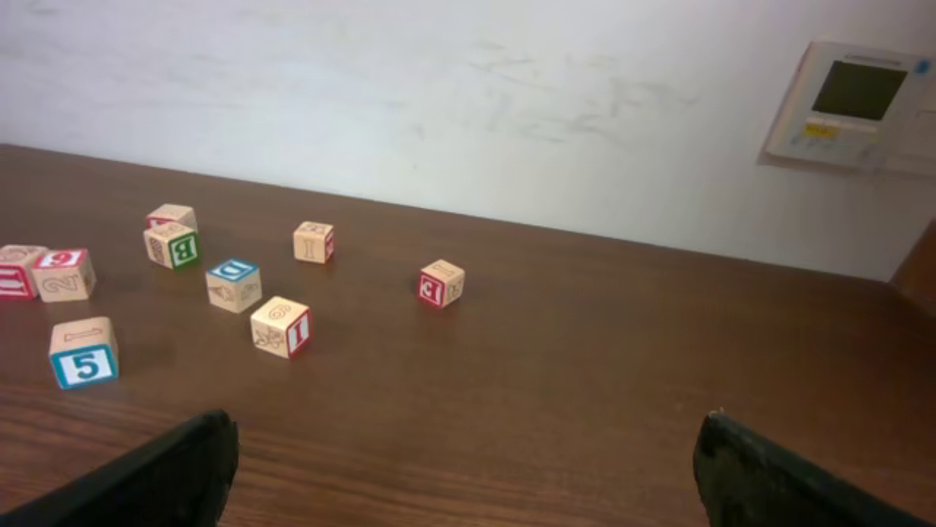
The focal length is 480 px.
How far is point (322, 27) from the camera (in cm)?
54.0
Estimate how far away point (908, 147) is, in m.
0.54
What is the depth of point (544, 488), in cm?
28.7
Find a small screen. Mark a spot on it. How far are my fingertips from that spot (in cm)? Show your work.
Where the fingertips would meet: at (462, 436), depth: about 9.5 cm
Small screen: at (854, 107), depth: about 52.6 cm
Ahead = object depth - fingertip depth = 52.6 - 9.5 = 43.1 cm
Right of the fingertips: about 43.8 cm
Down from the fingertips: about -20.8 cm
Distance = sqrt(ahead^2 + right^2 + down^2) = sqrt(43.1^2 + 43.8^2 + (-20.8)^2) = 64.9 cm
